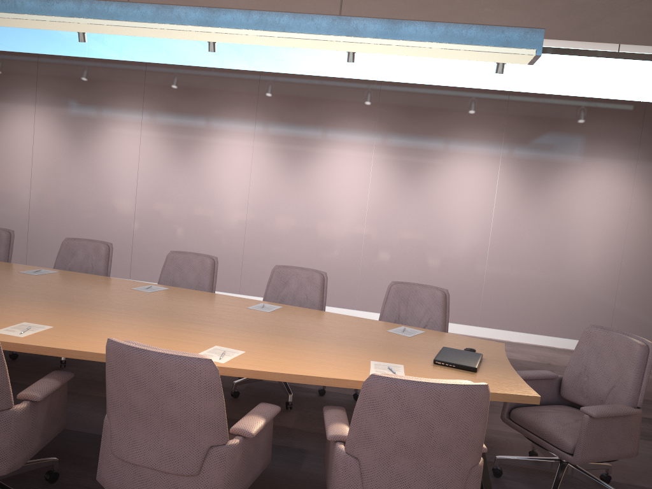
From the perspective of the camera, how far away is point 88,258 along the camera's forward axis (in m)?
4.92

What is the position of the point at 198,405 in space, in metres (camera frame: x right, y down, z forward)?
(-0.47, 0.59, 2.08)

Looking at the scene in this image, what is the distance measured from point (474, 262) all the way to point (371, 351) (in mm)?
4266

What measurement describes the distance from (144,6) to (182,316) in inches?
70.9

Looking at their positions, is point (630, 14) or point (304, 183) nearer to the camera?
point (630, 14)

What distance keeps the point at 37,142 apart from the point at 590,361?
7.37m

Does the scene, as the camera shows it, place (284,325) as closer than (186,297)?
Yes

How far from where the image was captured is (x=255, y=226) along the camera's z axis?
7404 mm

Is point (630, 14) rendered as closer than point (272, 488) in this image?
No

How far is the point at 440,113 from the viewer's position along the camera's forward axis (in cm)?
696

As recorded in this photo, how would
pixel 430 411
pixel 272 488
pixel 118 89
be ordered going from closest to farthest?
pixel 430 411
pixel 272 488
pixel 118 89

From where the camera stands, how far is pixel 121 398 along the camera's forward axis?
216cm

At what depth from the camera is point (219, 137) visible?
738 centimetres

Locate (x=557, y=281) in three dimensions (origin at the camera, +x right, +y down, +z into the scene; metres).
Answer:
(2.83, 0.45, 6.91)

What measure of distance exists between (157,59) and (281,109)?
1.99 metres

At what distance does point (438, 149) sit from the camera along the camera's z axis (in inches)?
275

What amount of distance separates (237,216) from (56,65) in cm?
322

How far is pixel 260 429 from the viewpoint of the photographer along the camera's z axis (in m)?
2.30

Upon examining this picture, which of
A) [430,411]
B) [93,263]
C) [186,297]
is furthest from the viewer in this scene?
[93,263]

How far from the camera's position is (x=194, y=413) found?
209 cm

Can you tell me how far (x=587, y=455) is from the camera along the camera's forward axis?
9.64 ft

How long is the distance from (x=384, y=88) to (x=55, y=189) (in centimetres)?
468

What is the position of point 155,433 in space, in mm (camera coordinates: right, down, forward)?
(-647, 714, 2137)
